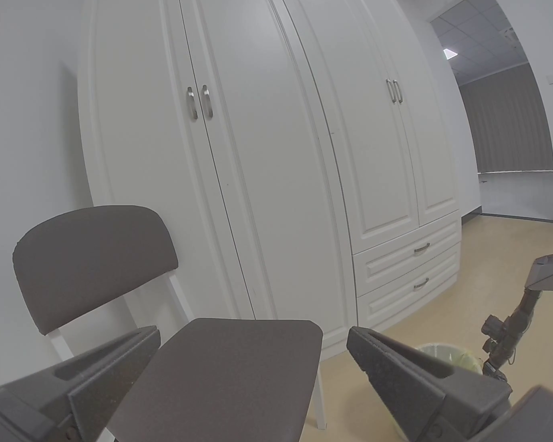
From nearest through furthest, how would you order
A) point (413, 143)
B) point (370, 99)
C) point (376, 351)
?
point (376, 351) < point (370, 99) < point (413, 143)

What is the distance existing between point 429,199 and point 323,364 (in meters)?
0.881

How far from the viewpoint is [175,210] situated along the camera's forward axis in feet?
1.844

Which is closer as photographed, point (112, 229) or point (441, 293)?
point (112, 229)

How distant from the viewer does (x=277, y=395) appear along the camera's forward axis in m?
0.257

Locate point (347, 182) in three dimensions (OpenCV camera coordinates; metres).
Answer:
(0.253, -0.136, 0.720)

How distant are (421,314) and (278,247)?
0.864 metres

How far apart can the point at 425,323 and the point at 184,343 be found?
1039mm

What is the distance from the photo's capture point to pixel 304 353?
1.128 feet

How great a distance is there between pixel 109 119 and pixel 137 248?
42.2 cm

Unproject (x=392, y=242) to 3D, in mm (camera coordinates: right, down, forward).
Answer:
(482, 84, 807)

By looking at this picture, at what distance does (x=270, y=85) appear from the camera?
61.3 cm

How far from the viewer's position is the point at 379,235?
0.782 m

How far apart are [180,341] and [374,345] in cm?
51.0

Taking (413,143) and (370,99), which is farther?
(413,143)

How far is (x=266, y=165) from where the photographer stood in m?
0.631

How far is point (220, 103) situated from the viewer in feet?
1.881

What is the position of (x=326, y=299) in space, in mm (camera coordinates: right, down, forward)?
(188, 287, 738)

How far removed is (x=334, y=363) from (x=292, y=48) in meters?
1.234

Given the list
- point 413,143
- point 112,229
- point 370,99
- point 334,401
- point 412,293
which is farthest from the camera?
point 412,293

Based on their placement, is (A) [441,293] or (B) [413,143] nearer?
(B) [413,143]

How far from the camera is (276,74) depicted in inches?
24.23

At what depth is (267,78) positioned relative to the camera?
23.94 inches
